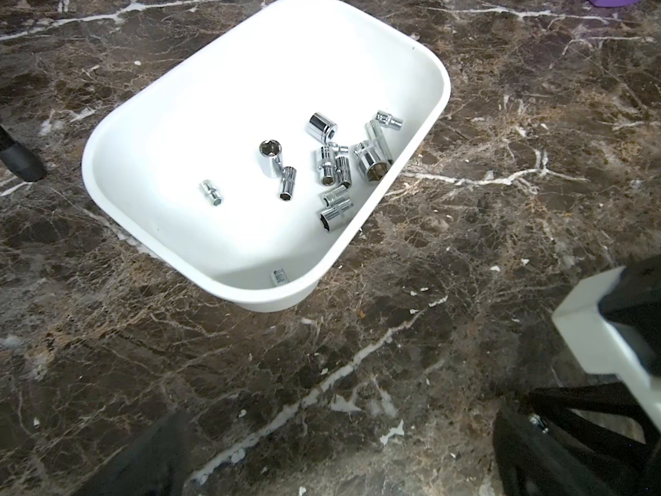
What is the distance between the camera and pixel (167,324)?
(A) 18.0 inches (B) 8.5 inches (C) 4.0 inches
B
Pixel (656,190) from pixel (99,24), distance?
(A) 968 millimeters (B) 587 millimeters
B
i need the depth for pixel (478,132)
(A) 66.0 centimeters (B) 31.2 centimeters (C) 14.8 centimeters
B
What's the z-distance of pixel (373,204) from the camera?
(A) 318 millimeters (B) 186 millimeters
B
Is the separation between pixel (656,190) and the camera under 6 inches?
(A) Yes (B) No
B
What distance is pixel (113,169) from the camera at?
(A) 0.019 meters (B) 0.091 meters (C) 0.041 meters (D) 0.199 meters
D
